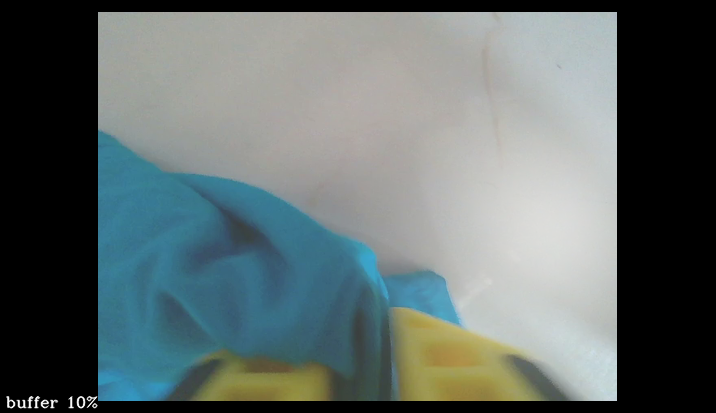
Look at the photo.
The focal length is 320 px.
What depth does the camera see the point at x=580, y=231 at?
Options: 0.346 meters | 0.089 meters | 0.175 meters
0.175 meters
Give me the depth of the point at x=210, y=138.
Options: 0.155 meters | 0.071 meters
0.155 meters
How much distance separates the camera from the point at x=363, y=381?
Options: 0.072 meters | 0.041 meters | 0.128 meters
0.072 meters
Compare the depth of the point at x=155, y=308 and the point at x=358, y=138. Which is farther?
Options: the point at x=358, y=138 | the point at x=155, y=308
the point at x=358, y=138
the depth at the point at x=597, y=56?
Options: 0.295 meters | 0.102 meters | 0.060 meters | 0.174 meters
0.174 meters
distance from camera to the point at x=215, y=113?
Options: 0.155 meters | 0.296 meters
0.155 meters
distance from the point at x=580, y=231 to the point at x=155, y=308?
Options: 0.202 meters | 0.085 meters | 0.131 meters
0.202 meters
